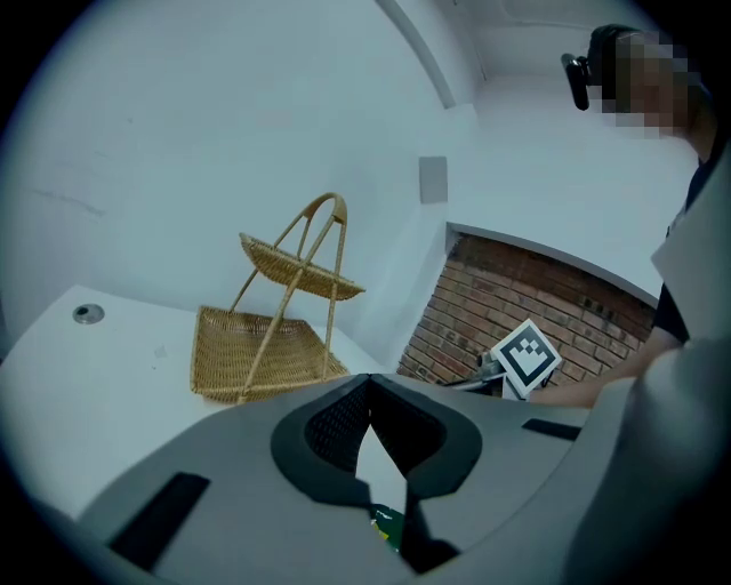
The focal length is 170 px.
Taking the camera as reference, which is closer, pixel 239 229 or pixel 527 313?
pixel 239 229

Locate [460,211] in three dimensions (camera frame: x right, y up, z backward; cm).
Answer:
(44.5, 37.8, -71.4)

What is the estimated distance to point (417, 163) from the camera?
0.691 metres

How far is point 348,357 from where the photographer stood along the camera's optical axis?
0.502 meters

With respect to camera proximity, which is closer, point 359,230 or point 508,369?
point 508,369

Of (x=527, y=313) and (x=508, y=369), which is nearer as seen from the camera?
(x=508, y=369)

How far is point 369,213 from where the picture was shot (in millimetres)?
626

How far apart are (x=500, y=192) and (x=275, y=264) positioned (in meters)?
0.934

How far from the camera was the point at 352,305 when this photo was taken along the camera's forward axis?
747mm

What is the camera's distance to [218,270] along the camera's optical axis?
1.178 feet

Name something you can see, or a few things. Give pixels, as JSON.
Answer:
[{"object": "basket", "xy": [257, 354]}]

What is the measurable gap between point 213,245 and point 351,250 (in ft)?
1.446

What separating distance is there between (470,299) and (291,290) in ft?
2.718

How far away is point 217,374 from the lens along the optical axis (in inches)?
7.62

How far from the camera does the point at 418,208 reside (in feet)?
2.649

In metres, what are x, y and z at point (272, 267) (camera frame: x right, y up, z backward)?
(-0.111, 0.028, -0.188)

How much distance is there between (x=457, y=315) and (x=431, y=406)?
843 millimetres

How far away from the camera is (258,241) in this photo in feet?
0.925
